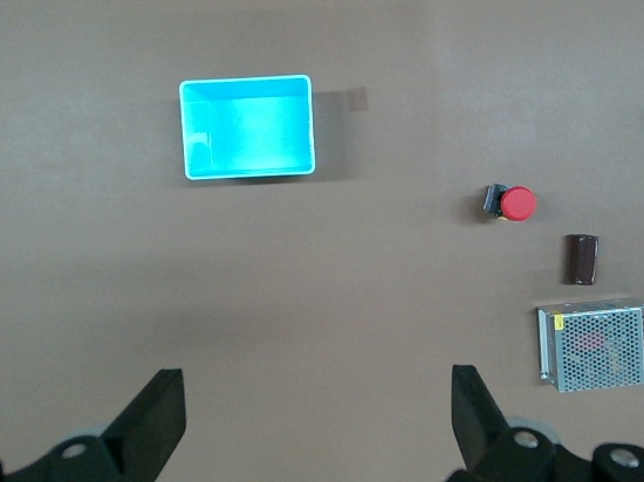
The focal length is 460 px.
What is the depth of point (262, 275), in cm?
57.7
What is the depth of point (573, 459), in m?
0.106
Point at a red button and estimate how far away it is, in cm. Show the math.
Location: (518, 200)
Edges: (500, 203), (535, 203)
Size in pixels = 535 − 500 = 35 px
Real size ≈ 3.9 cm
Distance = focal length × real size ÷ size in pixels = 460 × 3.9 ÷ 35 = 51.3 cm
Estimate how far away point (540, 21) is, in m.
0.559
